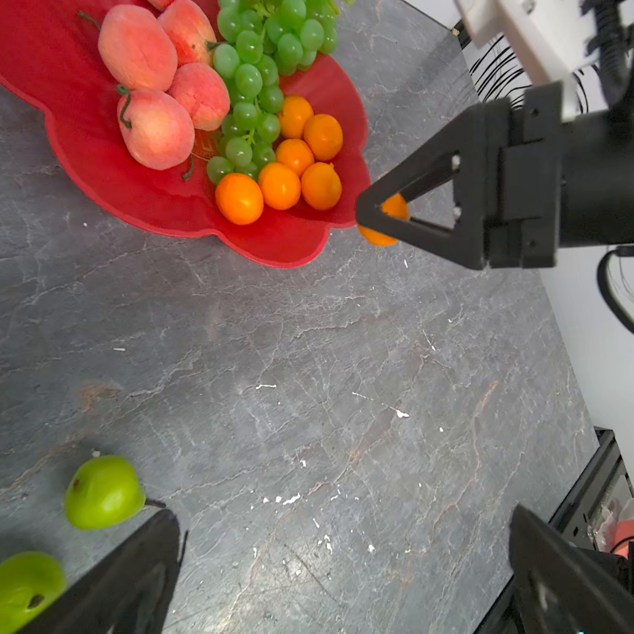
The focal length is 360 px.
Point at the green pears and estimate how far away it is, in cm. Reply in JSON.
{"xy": [104, 492], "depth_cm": 16.2}
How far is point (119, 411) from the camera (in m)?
0.196
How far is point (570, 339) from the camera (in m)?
0.625
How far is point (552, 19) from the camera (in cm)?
15.7
